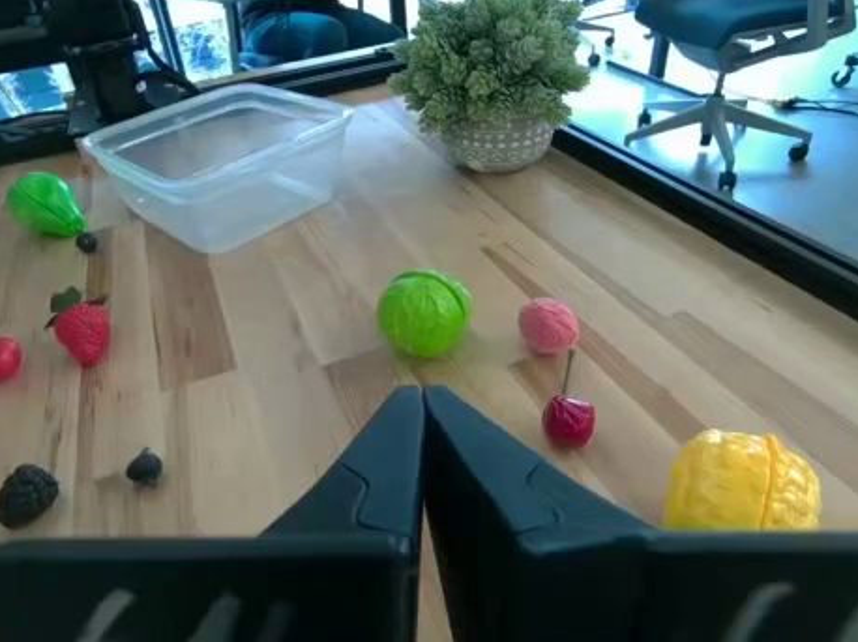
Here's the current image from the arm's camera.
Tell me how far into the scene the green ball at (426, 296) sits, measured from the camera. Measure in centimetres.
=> The depth is 32.0 cm.
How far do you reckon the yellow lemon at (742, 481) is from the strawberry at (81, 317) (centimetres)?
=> Best guess: 33.5 cm.
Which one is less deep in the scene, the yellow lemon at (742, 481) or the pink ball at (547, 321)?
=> Pretty sure it's the yellow lemon.
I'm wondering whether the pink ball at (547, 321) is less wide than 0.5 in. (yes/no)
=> No.
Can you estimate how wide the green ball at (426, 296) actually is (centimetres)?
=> roughly 4.8 cm
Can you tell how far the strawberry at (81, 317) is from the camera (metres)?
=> Looks like 0.355 m.
